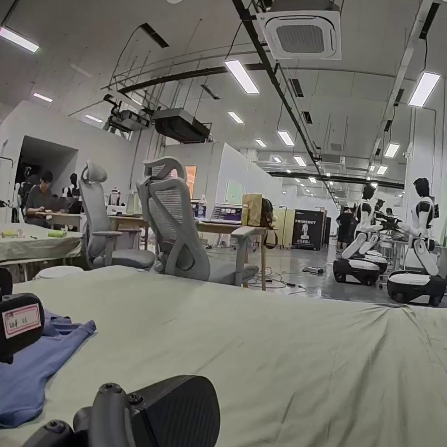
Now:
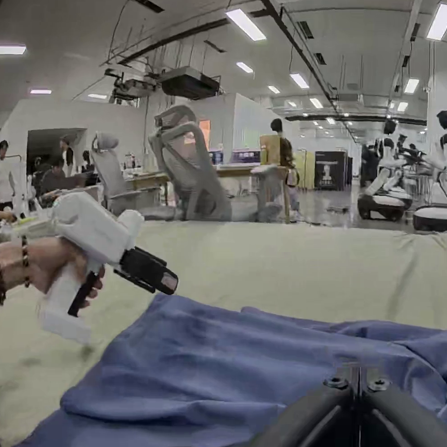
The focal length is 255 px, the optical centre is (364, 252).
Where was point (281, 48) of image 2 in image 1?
[271, 104]
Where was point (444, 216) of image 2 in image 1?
[417, 282]
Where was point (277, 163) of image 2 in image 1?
[257, 224]
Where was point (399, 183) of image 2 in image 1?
[375, 247]
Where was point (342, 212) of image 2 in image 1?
[318, 274]
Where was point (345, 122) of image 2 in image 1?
[326, 182]
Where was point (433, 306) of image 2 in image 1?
[398, 387]
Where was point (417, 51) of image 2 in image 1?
[399, 117]
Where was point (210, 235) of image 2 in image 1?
[187, 297]
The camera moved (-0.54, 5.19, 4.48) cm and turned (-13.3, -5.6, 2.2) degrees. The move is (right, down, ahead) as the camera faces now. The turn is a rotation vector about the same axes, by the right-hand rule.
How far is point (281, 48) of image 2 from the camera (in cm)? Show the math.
Same point in image 1: (271, 104)
Lens distortion: too large to triangulate
Depth ≈ 497.1 cm
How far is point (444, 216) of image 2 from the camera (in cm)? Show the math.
Same point in image 1: (417, 282)
Lens distortion: small
With the camera's turn undone = (417, 282) rotated by (13.3, 5.6, -2.2) degrees = (444, 220)
Shift in y = 220 - 216 = 4 px, too small to triangulate
Depth ≈ 276.7 cm
